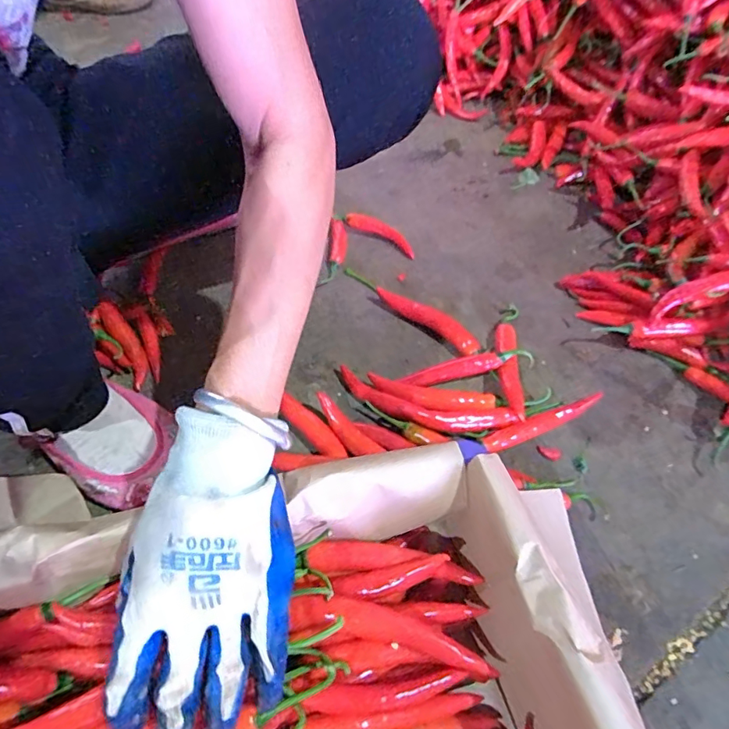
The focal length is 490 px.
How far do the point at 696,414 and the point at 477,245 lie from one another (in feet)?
1.05

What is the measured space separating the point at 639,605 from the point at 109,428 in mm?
474

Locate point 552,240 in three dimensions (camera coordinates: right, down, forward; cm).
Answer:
(25.6, -16.9, 66.4)

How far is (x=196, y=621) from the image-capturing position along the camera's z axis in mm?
252

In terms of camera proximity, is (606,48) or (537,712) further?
(606,48)

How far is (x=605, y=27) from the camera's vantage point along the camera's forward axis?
740mm

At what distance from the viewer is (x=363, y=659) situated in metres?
0.33

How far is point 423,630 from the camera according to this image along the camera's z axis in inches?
12.51

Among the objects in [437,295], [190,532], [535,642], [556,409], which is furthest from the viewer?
[437,295]

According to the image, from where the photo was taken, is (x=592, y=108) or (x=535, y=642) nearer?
(x=535, y=642)

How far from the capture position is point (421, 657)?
0.33 meters

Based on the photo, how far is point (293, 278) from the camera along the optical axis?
0.998 ft

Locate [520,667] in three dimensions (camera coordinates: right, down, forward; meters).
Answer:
(0.099, 0.193, 0.311)

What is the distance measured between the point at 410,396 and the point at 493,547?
0.634 feet

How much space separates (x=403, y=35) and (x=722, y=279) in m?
0.41

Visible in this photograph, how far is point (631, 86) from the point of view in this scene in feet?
2.27

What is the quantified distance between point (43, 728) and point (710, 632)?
0.48 metres

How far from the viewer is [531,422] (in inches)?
18.71

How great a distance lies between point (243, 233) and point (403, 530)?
0.768 ft

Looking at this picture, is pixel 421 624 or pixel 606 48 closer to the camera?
pixel 421 624

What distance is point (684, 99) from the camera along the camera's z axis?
64.7 centimetres

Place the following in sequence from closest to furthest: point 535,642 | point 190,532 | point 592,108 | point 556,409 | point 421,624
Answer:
1. point 190,532
2. point 535,642
3. point 421,624
4. point 556,409
5. point 592,108

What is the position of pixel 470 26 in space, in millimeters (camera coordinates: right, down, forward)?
(179, -571, 827)
